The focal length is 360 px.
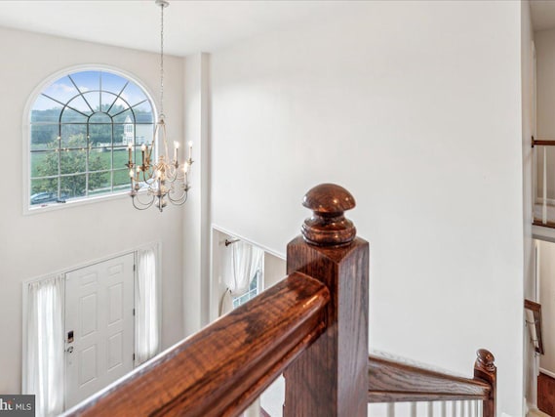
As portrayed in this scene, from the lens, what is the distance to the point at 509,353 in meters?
2.39

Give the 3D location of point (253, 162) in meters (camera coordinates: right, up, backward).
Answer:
(-0.31, 0.59, -4.57)

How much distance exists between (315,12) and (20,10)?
2.87 metres

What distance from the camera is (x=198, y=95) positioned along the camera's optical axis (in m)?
5.38

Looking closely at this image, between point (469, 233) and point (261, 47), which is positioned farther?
point (261, 47)

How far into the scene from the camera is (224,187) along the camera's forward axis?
518 centimetres

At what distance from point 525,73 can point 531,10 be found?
6.30ft

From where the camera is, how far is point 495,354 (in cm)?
246

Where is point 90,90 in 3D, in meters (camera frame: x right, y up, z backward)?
(-2.50, 1.58, -4.79)

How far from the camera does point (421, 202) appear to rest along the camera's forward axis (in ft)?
9.21

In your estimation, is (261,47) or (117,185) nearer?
(261,47)

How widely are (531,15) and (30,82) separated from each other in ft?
18.6

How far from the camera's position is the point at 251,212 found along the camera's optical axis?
4.69 metres

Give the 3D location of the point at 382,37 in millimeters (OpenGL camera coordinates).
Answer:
(878, 1422, -2968)

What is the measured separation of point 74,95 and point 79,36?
71 cm

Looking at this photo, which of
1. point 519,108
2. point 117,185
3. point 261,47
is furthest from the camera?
point 117,185

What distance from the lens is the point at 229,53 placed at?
16.0 ft

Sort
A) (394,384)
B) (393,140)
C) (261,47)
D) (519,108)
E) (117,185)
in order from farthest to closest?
(117,185)
(261,47)
(393,140)
(519,108)
(394,384)

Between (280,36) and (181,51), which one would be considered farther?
(181,51)

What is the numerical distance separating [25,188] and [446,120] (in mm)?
4542

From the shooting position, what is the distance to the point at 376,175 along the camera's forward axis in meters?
3.11

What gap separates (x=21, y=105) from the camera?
13.6ft

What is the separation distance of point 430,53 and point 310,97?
129 centimetres
